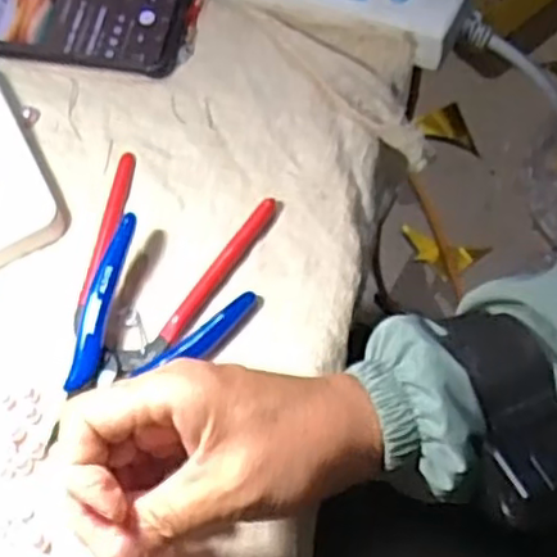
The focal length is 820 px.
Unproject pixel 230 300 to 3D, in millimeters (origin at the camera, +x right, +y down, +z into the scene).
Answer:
(-25, 11, 419)

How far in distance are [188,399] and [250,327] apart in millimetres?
96

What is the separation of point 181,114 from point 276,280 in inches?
4.65

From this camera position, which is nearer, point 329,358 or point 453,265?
point 329,358

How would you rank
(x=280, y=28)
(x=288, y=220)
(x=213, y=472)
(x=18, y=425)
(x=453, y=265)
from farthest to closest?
(x=453, y=265) > (x=280, y=28) > (x=288, y=220) > (x=18, y=425) > (x=213, y=472)

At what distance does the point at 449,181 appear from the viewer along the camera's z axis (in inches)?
40.51

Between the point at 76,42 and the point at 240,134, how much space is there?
4.50 inches

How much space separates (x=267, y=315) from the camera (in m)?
0.414

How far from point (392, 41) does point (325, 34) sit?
0.133 ft

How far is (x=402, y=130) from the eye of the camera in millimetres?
452

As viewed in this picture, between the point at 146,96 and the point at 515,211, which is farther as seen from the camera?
the point at 515,211

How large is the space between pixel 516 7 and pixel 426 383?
892 mm

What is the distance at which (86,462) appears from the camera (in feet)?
1.043

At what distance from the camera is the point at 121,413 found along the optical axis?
1.044ft

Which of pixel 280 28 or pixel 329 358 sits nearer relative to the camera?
pixel 329 358

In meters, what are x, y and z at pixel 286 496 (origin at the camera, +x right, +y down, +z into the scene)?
(0.003, 0.085, 0.322)

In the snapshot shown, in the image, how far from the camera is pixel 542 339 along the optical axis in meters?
0.353

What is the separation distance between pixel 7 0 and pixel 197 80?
0.131m

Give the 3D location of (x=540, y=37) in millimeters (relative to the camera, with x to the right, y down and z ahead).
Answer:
(378, -348, 1191)

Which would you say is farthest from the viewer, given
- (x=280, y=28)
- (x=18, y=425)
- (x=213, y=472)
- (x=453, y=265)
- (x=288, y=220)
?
(x=453, y=265)

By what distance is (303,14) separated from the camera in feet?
1.550

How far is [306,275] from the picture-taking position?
424mm

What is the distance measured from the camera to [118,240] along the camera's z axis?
1.343ft
